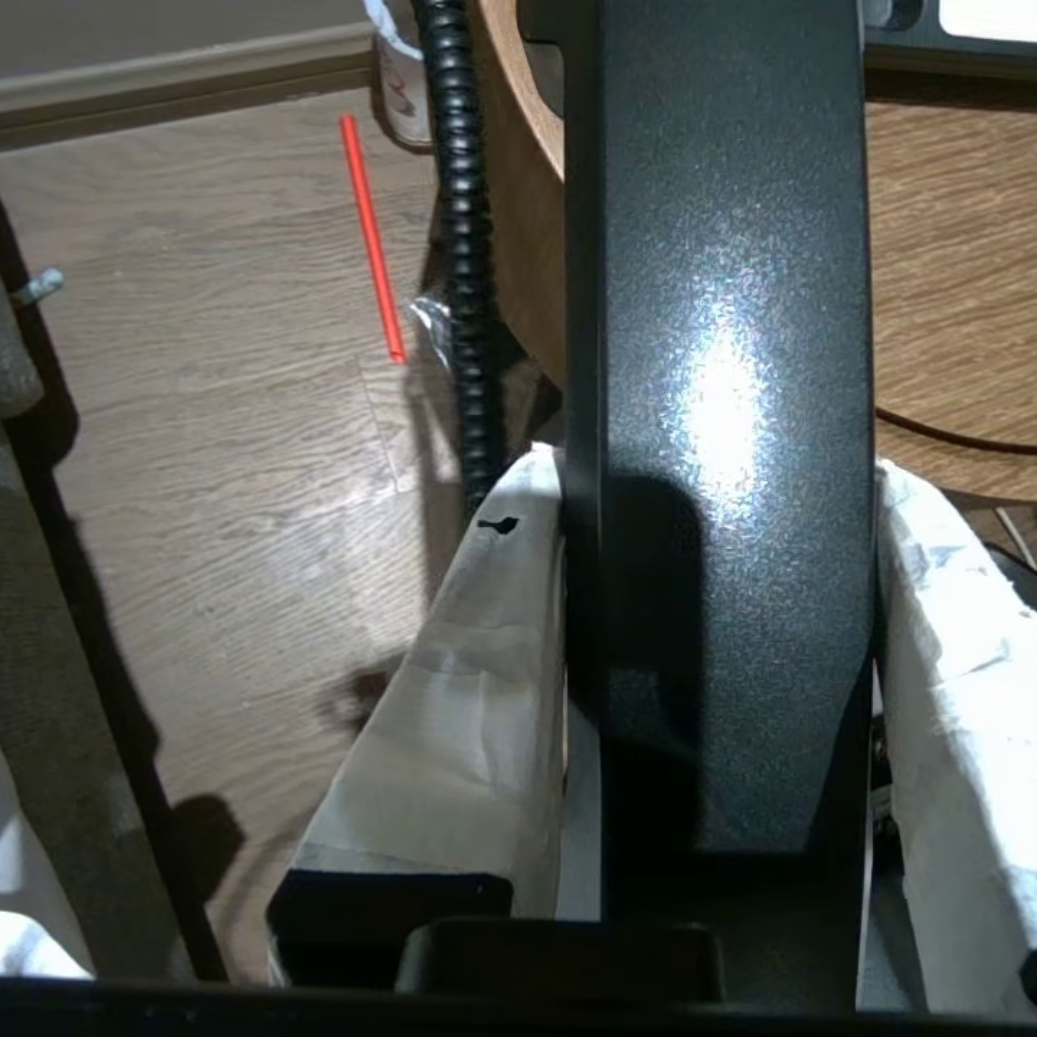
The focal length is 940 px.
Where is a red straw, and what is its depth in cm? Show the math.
Location: (375, 239)
Endpoints: (345, 116), (400, 363)
Apparent span = √((400 - 345)² + (363 - 116)²) = 253 px
Real span ≈ 23.4 cm
Distance from the camera = focal length · real span / apparent span = 940 · 23.4 / 253 = 86.9 cm
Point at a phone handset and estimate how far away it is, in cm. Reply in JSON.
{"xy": [720, 359], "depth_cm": 9.3}
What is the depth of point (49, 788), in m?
0.54
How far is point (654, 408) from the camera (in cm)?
9.2
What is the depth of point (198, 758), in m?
0.79
